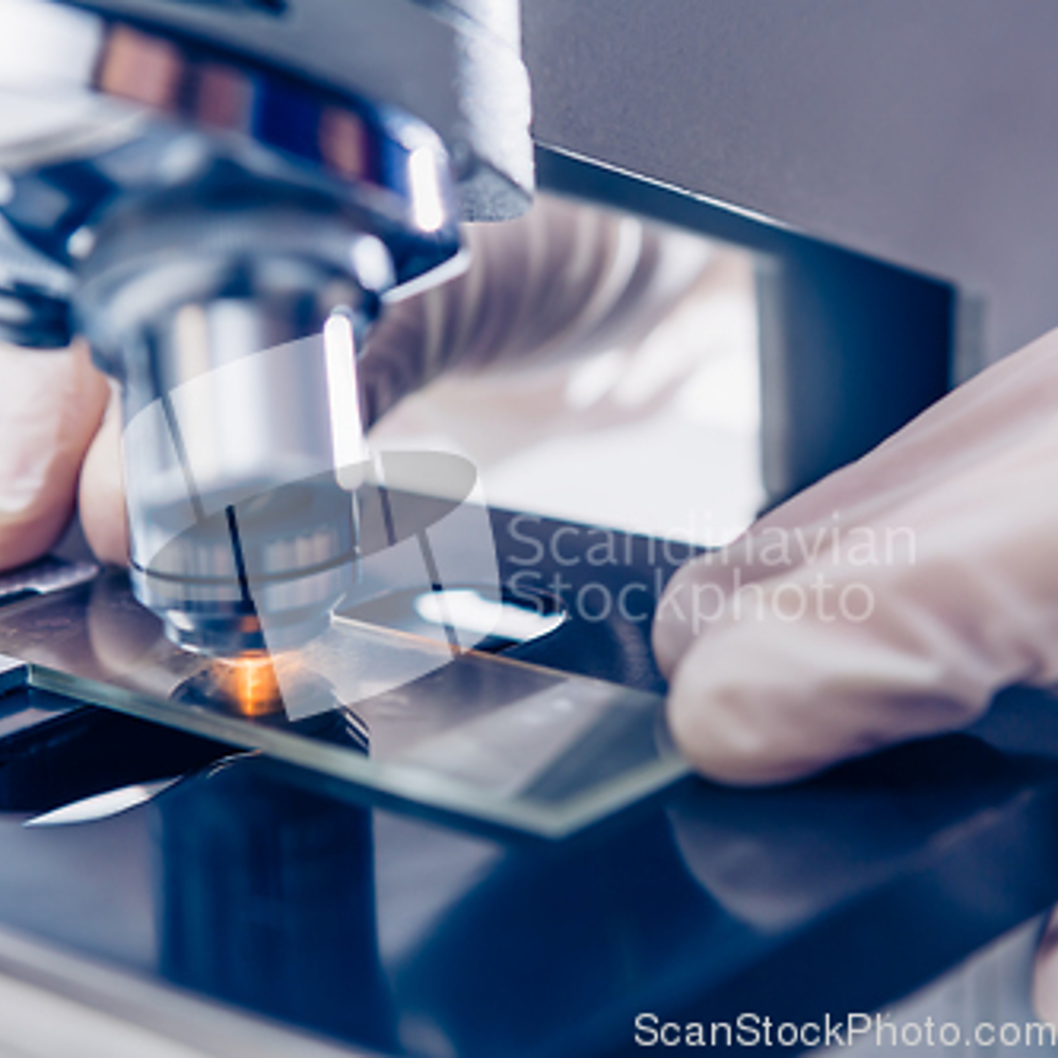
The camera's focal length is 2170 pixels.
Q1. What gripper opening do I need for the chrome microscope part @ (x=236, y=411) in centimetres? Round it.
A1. 2

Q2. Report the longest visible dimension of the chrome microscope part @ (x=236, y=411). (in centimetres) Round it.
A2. 4

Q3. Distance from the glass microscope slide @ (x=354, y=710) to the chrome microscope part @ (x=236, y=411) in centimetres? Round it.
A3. 4

